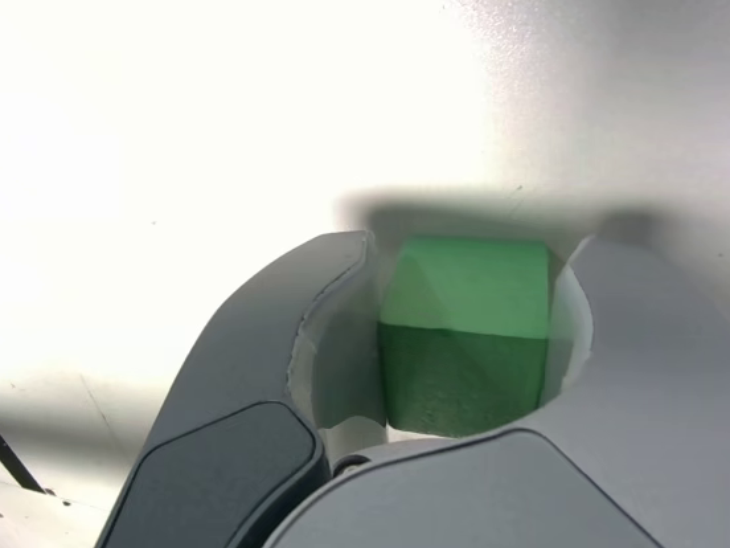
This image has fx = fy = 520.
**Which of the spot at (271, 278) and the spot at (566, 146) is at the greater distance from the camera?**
spot at (566, 146)

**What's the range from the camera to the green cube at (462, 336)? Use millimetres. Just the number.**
113

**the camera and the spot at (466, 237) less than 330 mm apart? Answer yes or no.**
Yes

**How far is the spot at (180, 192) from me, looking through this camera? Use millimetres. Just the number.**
165

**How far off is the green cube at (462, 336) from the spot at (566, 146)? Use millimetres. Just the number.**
54

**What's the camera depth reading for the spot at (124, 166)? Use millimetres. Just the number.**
165

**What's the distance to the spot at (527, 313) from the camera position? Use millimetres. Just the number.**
115

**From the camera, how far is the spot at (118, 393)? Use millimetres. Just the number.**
249

